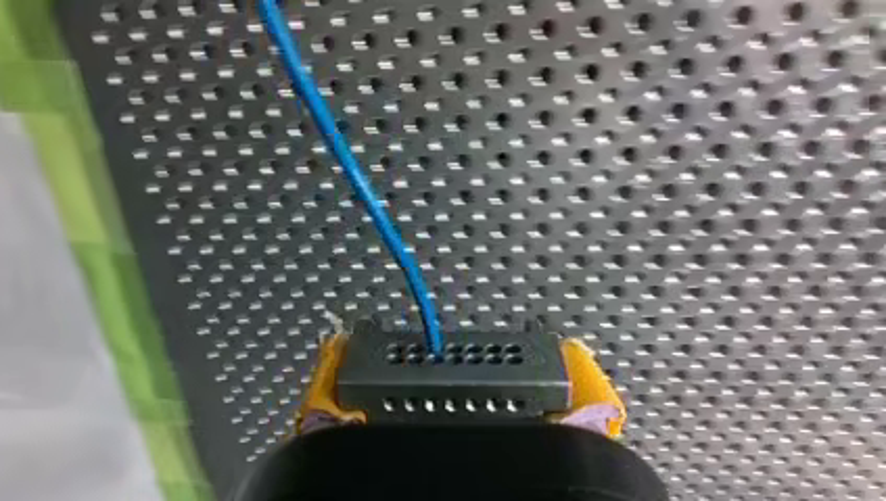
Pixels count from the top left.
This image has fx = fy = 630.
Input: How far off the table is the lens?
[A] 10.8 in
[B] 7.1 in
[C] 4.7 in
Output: A
